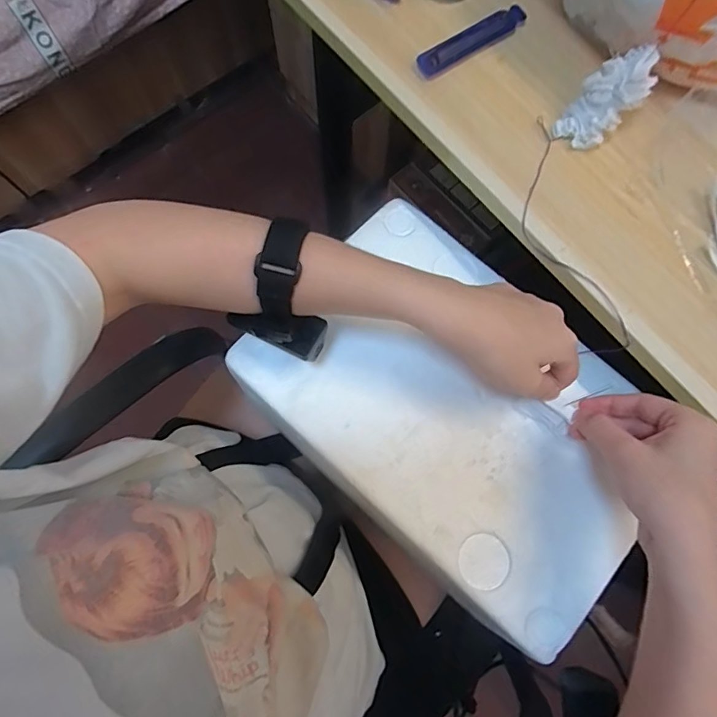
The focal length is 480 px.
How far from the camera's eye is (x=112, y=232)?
0.906 feet

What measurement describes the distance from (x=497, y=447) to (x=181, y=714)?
0.265m

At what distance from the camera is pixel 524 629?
344 mm

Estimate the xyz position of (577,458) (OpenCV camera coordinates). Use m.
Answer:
(0.173, 0.079, 0.376)

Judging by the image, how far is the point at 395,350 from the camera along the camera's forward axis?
39.6 cm

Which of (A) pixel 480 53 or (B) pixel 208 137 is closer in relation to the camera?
(A) pixel 480 53

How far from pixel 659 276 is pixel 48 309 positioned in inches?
15.59

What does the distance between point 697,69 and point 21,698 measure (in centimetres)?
54.0

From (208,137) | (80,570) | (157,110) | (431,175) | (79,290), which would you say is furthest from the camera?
(208,137)

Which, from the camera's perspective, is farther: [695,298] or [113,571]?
[695,298]

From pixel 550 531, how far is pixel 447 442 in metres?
0.102

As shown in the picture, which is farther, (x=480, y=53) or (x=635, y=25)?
(x=480, y=53)

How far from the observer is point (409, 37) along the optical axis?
1.291 ft

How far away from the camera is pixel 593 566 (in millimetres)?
361

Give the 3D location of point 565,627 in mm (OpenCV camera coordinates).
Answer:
(151, 196, 347)

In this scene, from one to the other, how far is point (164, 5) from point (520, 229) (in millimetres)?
904

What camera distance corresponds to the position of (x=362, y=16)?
0.400 meters

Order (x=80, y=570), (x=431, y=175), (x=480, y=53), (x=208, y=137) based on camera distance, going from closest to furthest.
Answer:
(x=80, y=570), (x=480, y=53), (x=431, y=175), (x=208, y=137)

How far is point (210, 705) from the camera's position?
0.244 meters

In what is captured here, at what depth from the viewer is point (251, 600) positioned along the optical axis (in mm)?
322

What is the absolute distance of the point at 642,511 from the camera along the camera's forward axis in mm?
286

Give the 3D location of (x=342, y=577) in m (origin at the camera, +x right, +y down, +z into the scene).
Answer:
(-0.015, 0.209, 0.453)

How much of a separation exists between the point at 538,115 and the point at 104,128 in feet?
3.171
